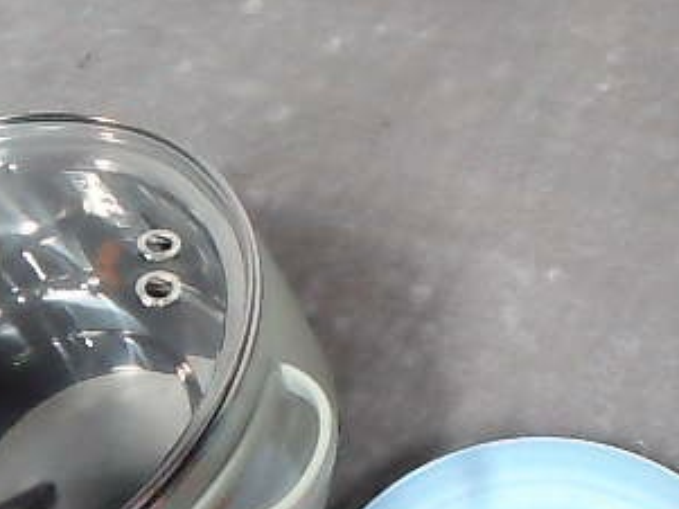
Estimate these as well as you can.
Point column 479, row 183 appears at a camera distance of 56.4 cm.
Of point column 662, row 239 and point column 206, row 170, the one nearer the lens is point column 206, row 170.
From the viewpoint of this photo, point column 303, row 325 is 42.3 cm away.
